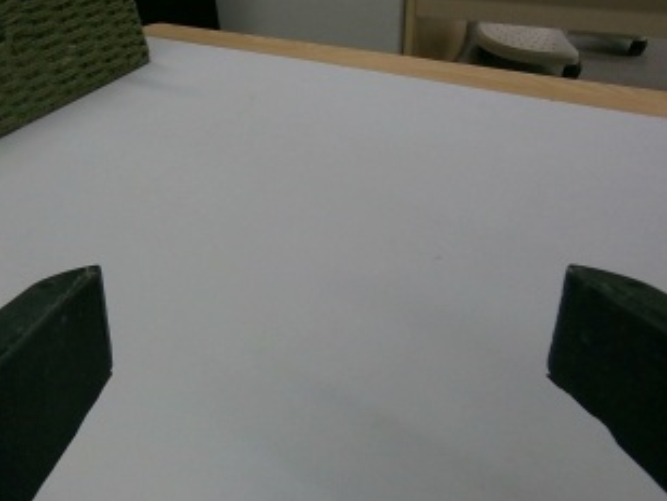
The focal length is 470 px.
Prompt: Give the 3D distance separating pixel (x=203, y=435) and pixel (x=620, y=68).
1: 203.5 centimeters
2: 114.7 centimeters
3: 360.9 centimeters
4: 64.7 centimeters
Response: 1

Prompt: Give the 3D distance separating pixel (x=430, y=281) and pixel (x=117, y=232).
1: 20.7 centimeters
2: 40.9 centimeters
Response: 1

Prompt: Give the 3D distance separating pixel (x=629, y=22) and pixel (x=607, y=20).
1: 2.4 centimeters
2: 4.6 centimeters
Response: 2

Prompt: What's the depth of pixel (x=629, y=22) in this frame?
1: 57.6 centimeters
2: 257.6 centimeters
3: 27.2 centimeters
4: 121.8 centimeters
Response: 4

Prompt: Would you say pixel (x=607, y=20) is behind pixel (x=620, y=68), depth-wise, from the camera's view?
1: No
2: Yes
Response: 1

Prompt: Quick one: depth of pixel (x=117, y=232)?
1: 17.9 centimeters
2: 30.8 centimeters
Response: 2

